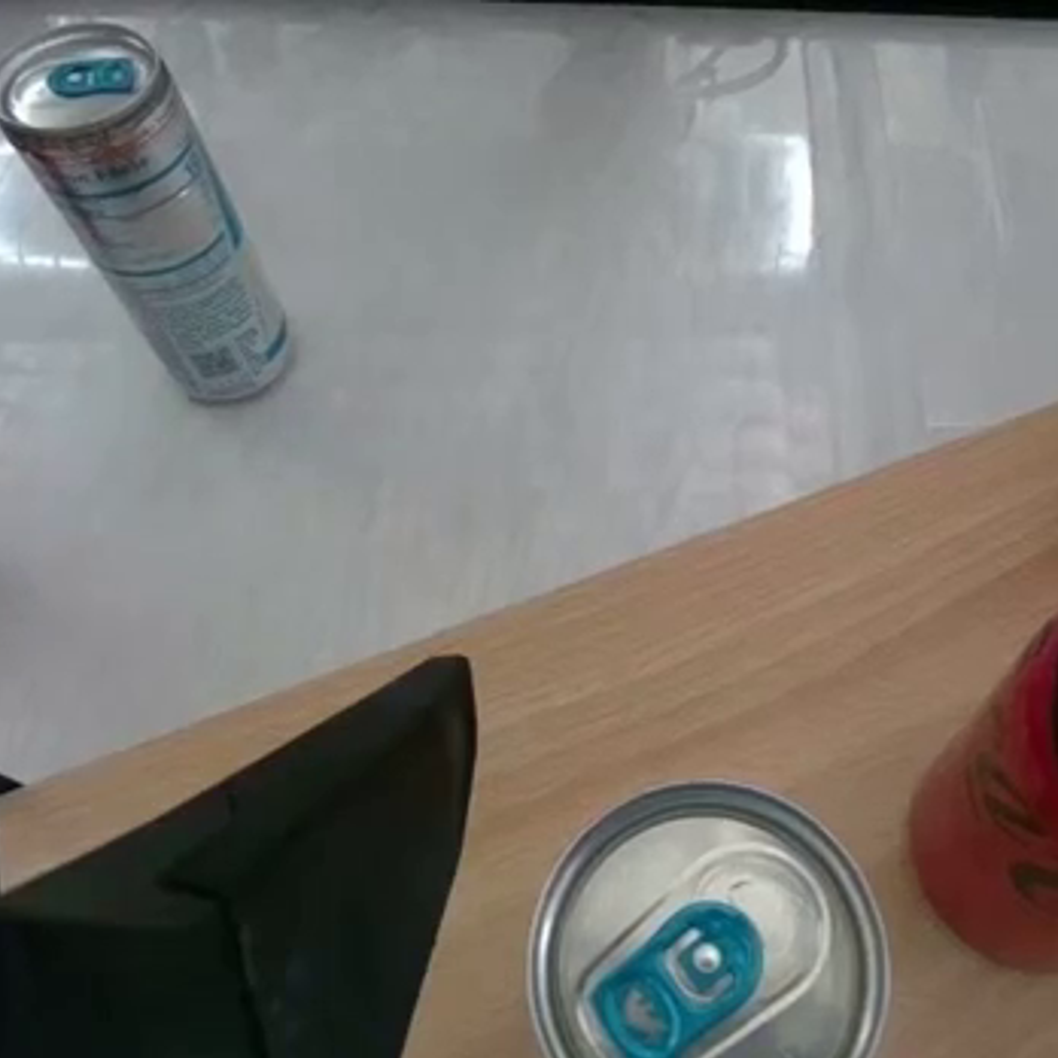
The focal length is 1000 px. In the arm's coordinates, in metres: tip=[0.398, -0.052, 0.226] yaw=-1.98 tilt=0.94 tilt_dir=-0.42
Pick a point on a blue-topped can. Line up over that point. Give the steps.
Blue-topped can: pixel (712, 959)
Spot straight below the gripper: (738, 838)
Offset right in the picture ≈ -0.004 m
Offset up in the picture ≈ -0.016 m
Picture right, in the arm's axes = (cos(yaw), sin(yaw)) = (cos(-1.98), sin(-1.98)) = (-0.398, -0.917)
Picture up, in the arm's axes = (-sin(yaw), cos(yaw)) = (0.917, -0.398)
Move = offset right × picture right + offset up × picture up = -0.004 × (-0.398, -0.917) + (-0.016) × (0.917, -0.398) = (-0.013, 0.010) m
Target = tip + move = (0.398, -0.052) + (-0.013, 0.010) = (0.385, -0.042) m
Distance to move = √((-0.013)² + 0.010²) = 0.016 m
Lined up to begin with (within 0.02 m)? 0.016 < 0.02, so yes
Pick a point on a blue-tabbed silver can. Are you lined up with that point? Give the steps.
Blue-tabbed silver can: pixel (89, 107)
Spot straight below the gripper: (738, 838)
Offset right in the picture ≈ -0.186 m
Offset up in the picture ≈ 0.231 m
Picture right, in the arm's axes = (cos(yaw), sin(yaw)) = (cos(-1.98), sin(-1.98)) = (-0.398, -0.917)
Picture up, in the arm's axes = (-sin(yaw), cos(yaw)) = (0.917, -0.398)
Move = offset right × picture right + offset up × picture up = -0.186 × (-0.398, -0.917) + 0.231 × (0.917, -0.398) = (0.286, 0.079) m
Target = tip + move = (0.398, -0.052) + (0.286, 0.079) = (0.684, 0.027) m
Distance to move = √(0.286² + 0.079²) = 0.297 m
Lined up (within 0.02 m)? 0.297 ≥ 0.02, so no
